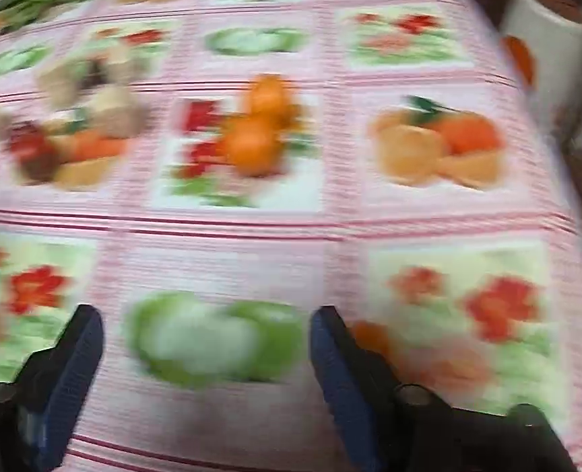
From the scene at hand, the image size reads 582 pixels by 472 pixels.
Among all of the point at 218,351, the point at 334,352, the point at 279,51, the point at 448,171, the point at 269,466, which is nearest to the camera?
the point at 334,352

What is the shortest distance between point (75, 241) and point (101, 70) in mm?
147

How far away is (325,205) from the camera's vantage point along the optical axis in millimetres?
222

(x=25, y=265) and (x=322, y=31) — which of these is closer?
(x=25, y=265)

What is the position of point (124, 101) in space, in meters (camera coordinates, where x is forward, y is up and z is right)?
(0.230, 0.084, -0.101)

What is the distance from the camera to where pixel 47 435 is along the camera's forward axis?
0.209 feet

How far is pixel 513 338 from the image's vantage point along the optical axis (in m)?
0.171

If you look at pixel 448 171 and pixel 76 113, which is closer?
pixel 448 171

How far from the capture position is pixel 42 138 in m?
0.221

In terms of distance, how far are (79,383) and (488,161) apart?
23.3 cm

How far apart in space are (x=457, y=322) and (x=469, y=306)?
1.0 centimetres

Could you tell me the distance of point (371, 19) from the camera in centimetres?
31.8

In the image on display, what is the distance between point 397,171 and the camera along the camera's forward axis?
0.753 feet

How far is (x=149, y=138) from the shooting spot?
0.826ft

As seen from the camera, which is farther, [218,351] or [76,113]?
[76,113]

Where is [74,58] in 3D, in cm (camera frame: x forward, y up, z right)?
(30.5, 15.9, -18.7)

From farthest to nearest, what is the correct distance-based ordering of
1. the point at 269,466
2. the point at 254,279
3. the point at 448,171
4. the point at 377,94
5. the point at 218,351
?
1. the point at 377,94
2. the point at 448,171
3. the point at 254,279
4. the point at 218,351
5. the point at 269,466

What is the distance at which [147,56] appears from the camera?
30.2 cm

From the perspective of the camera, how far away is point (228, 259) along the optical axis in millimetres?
207

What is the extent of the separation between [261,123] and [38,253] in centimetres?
14.7

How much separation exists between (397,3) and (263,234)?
0.872 ft

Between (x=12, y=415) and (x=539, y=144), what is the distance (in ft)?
0.948

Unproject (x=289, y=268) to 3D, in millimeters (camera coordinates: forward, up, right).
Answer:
(204, -16, -1)
